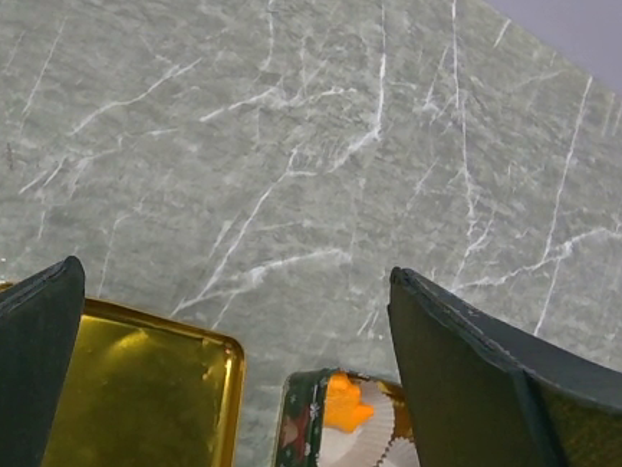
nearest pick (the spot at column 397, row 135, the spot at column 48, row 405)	The spot at column 48, row 405.
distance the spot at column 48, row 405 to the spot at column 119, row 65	34.8 cm.
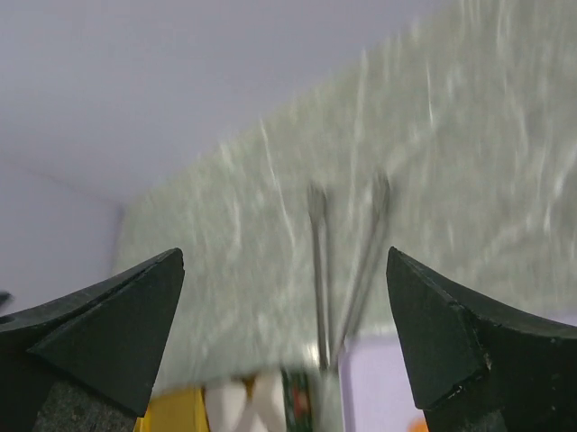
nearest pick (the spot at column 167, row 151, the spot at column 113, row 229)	The spot at column 167, row 151.
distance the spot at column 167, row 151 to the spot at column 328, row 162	43.1 cm.
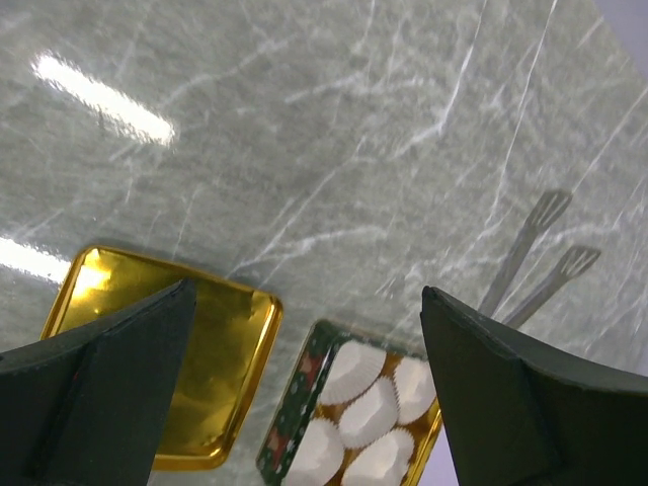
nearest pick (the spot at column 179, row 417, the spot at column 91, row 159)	The spot at column 91, row 159.
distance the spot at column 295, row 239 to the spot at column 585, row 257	46.9 cm.
